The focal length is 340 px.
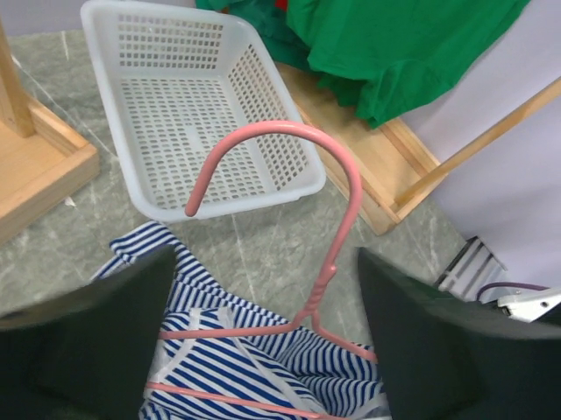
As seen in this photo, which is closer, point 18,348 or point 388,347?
point 18,348

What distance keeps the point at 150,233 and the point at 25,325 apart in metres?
0.397

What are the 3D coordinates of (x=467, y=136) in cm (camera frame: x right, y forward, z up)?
(37.5, 67.7, 15.0)

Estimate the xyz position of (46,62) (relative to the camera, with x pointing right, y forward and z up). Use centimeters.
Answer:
(-34.9, 51.0, 22.5)

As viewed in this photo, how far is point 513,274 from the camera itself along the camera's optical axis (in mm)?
729

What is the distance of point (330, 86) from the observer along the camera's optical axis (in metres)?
0.661

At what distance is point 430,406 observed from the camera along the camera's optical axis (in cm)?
7.9

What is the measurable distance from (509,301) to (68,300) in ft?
1.679

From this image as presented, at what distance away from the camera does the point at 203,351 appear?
375 millimetres

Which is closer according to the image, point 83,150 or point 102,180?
point 83,150

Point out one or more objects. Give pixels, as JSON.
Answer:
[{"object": "pink hanger", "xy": [354, 188]}, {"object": "striped cloth", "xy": [263, 363]}]

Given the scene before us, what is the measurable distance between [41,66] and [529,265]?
947 mm

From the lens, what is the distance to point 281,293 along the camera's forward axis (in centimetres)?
49.7

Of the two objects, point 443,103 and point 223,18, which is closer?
point 223,18

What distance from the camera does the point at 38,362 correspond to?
6.7 centimetres

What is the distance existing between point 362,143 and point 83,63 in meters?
0.525

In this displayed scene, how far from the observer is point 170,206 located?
1.571ft

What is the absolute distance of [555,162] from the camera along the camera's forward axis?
59.4cm
